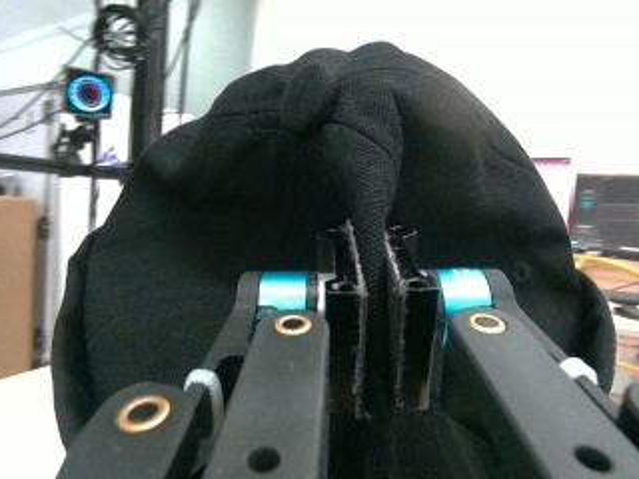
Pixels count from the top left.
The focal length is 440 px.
Relative to the camera, pixel (614, 170) sits at a depth of 5.3 ft.
Pixel (62, 50) has a depth from the camera of 7.0 ft.
The picture puts pixel (436, 38) at a depth of 9.1 ft.
The straight-line distance between pixel (62, 50) and pixel (46, 216) is 2.9 ft.
Pixel (46, 216) is at a depth of 6.1 ft.
Relative to the camera, pixel (568, 196) sits at a depth of 5.5 ft.
The depth of pixel (472, 350) is 0.2 ft.
